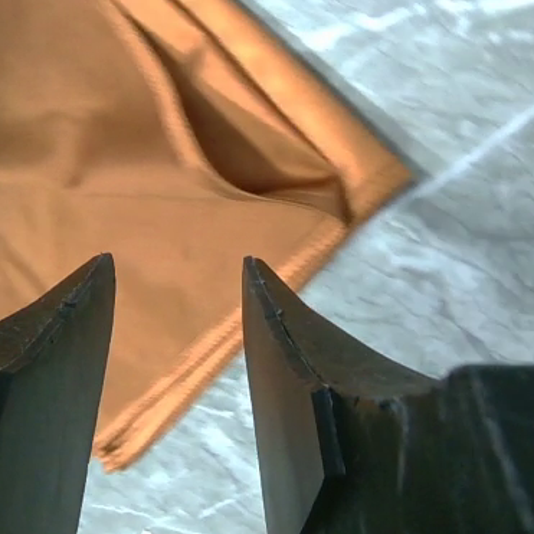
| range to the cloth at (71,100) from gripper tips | 131 mm |
